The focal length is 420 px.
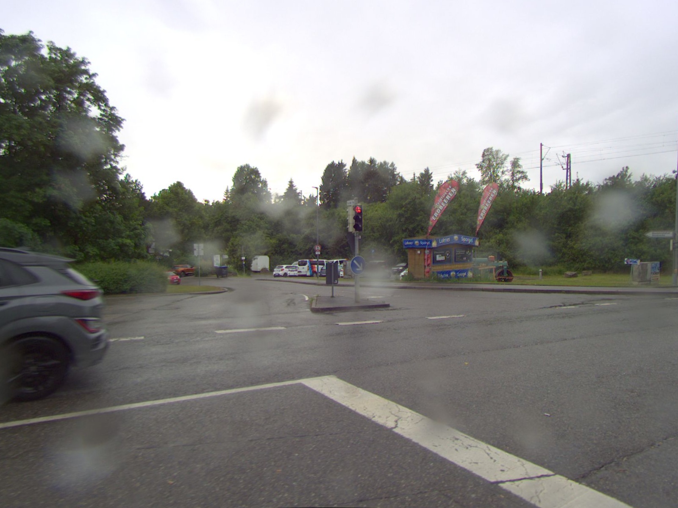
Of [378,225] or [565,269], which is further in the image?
[378,225]

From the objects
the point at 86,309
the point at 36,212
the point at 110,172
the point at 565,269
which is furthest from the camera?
the point at 565,269

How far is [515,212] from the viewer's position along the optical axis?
5148 cm

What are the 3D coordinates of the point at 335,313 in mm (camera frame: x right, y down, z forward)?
(-92, 1447, 10562)

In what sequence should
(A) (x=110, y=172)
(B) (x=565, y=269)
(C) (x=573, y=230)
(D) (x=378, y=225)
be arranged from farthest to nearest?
(D) (x=378, y=225) → (C) (x=573, y=230) → (B) (x=565, y=269) → (A) (x=110, y=172)

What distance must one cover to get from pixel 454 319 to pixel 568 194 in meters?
42.7

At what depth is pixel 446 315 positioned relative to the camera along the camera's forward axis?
1095cm

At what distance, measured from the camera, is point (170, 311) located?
494 centimetres

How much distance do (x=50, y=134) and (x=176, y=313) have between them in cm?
1900

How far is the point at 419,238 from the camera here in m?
26.3

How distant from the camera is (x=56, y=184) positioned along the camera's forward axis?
19.2 metres

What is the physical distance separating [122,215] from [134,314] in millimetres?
24991

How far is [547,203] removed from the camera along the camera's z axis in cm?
4676

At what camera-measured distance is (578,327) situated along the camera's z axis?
9.37 m

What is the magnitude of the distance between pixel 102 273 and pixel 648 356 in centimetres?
788

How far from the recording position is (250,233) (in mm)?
73196

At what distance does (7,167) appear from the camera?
20.8 m

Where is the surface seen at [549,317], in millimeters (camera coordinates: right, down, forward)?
(5492, 1599, 11008)

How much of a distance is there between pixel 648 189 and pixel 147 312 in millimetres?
56167

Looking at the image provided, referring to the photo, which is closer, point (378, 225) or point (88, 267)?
point (88, 267)

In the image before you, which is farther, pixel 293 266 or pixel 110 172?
pixel 293 266

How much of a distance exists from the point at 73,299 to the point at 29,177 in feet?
62.8

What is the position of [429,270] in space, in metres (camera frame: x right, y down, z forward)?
(5.64, 0.97, 26.09)
